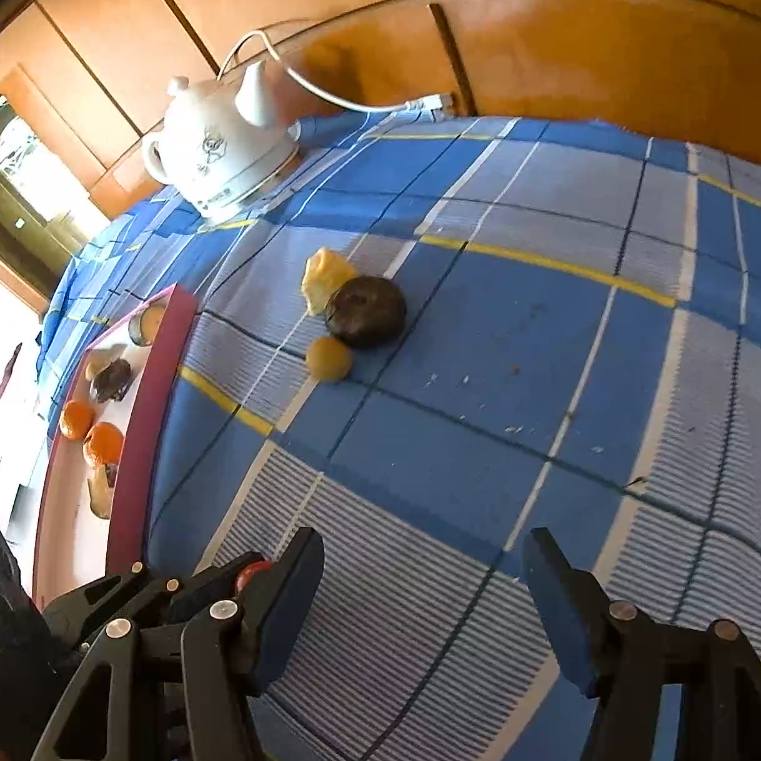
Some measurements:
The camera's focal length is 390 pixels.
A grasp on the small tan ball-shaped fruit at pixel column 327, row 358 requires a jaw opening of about 25 mm.
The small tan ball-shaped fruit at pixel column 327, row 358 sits 191 mm from the camera.
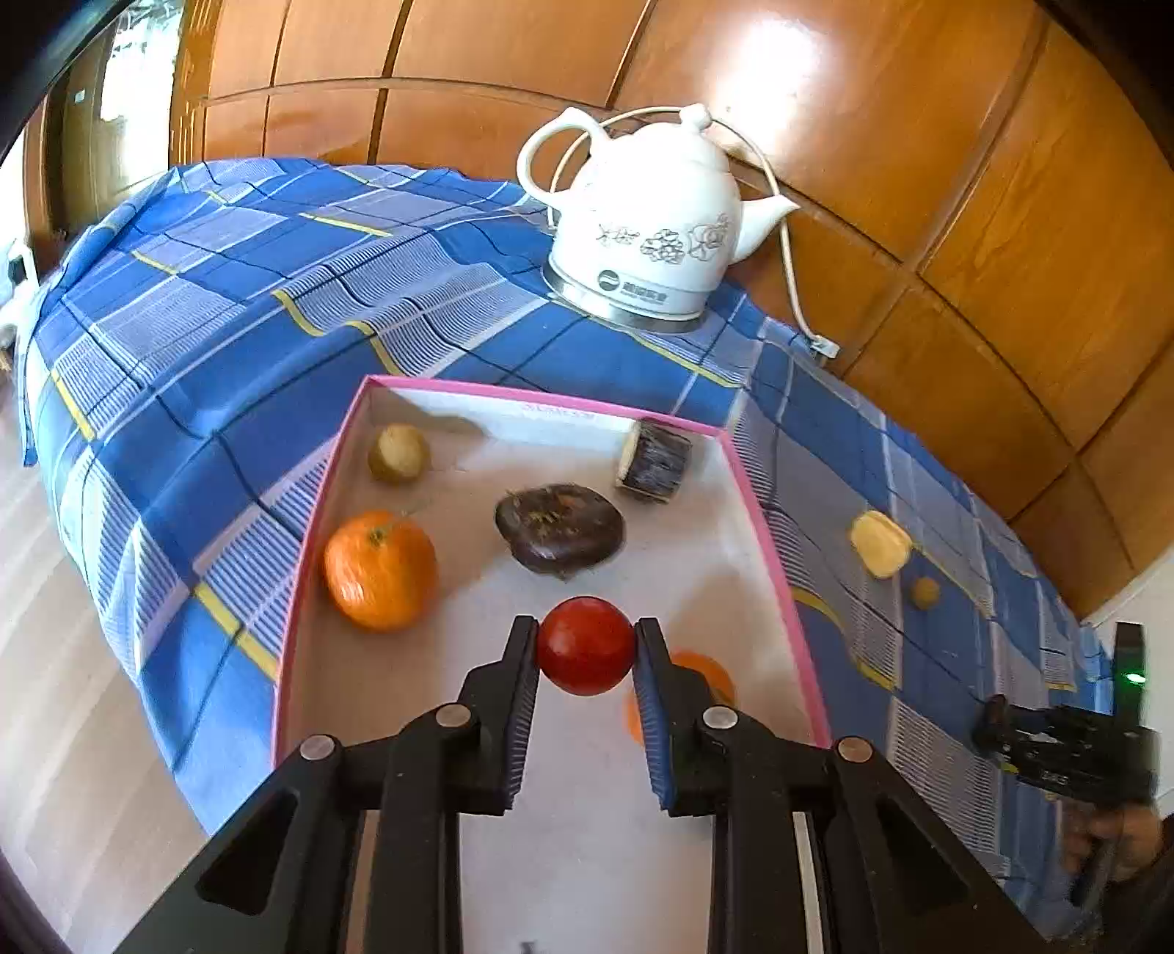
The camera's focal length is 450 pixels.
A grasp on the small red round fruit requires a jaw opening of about 24 mm.
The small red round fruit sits 105 mm from the camera.
